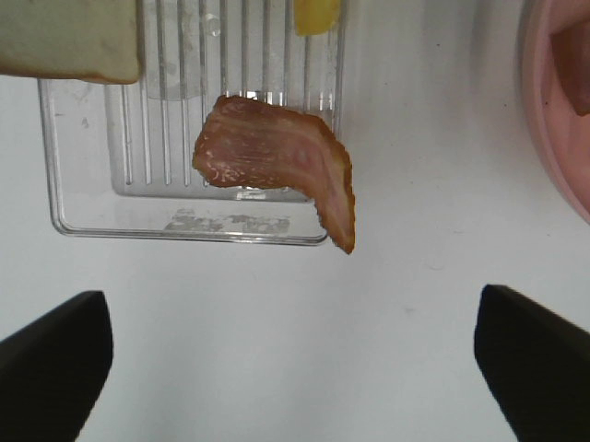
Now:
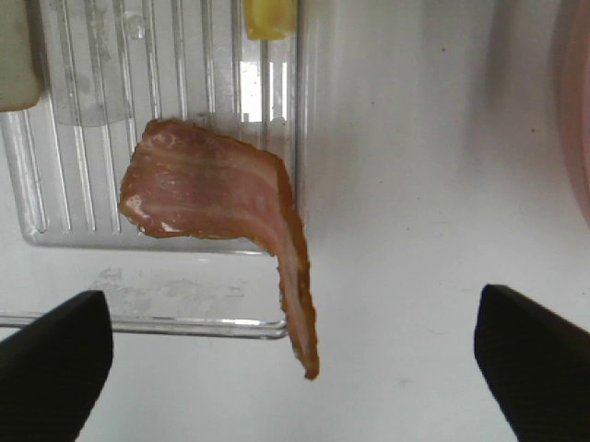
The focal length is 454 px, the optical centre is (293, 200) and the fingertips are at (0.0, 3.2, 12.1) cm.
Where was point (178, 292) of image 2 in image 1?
[240, 221]
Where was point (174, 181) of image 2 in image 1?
[235, 142]
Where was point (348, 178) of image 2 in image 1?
[367, 141]
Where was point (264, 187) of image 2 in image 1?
[305, 143]
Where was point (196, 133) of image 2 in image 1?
[255, 104]
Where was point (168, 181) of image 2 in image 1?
[230, 142]
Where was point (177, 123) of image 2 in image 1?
[240, 98]
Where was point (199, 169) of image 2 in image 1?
[255, 133]
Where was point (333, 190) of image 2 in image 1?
[355, 151]
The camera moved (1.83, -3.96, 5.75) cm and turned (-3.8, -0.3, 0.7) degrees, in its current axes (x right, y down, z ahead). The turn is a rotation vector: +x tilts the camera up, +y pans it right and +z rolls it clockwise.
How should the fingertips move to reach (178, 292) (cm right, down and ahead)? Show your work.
Same point in image 1: (240, 221)
Lens distortion: small
With the camera's turn undone = (240, 221) rotated by (3.8, 0.3, -0.7) degrees = (243, 192)
Shift in y = 192 - 292 = -100 px
Pixels from centre = 192 - 200 = -8 px
Depth = (focal length * move down - pixels from centre * move ahead) / shift = (454 * (-3.96) - (-8) * 5.75) / (-100) = (-1797.84 - (-46)) / (-100) = -1751.84 / (-100) = 17.5 cm
Right of the camera = (x - centre x) * depth / focal length = (178 - 293) * 17.5 / 454 = -4.4 cm
Down from the camera = (y - centre y) * depth / focal length = (292 - 200) * 17.5 / 454 = 3.5 cm
From the fingertips = (right, down, depth) - fingertips = (-4.4, 3.5, 17.5) - (0.0, 3.2, 12.1) = (-4.4, 0.3, 5.4) cm
Would the fingertips close on that exact spot? no
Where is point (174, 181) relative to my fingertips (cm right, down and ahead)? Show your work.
Same point in image 1: (235, 142)
Lens distortion: small
With the camera's turn undone = (235, 142) rotated by (3.8, 0.3, -0.7) degrees = (236, 112)
Shift in y = 112 - 181 = -69 px
Pixels from centre = 112 - 200 = -88 px
Depth = (focal length * move down - pixels from centre * move ahead) / shift = (454 * (-3.96) - (-88) * 5.75) / (-69) = (-1797.84 - (-506)) / (-69) = -1291.84 / (-69) = 18.7 cm
Right of the camera = (x - centre x) * depth / focal length = (174 - 293) * 18.7 / 454 = -4.9 cm
Down from the camera = (y - centre y) * depth / focal length = (181 - 200) * 18.7 / 454 = -0.8 cm
From the fingertips = (right, down, depth) - fingertips = (-4.9, -0.8, 18.7) - (0.0, 3.2, 12.1) = (-4.9, -4.0, 6.6) cm
Would the fingertips close on that exact spot? no
